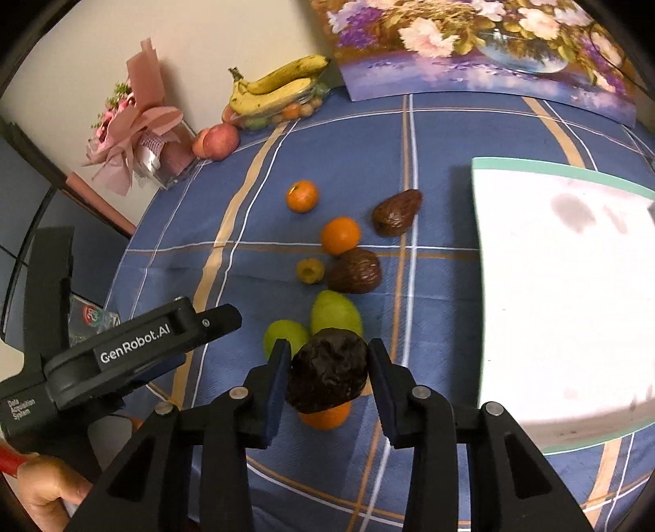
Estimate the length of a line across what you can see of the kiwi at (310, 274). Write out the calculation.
Actual size ~ 2.4 cm
Edges: (310, 257), (310, 285)
Size in pixels = 285 - 257 = 28 px
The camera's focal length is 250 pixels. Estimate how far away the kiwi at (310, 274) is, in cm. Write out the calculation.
Depth = focal length * actual size / size in pixels = 250 * 2.4 / 28 = 21.4 cm
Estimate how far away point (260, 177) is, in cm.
33.1
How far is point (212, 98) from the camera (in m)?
0.44
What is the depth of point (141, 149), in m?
0.34
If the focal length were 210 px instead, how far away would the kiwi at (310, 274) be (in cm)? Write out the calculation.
Depth = focal length * actual size / size in pixels = 210 * 2.4 / 28 = 18.0 cm
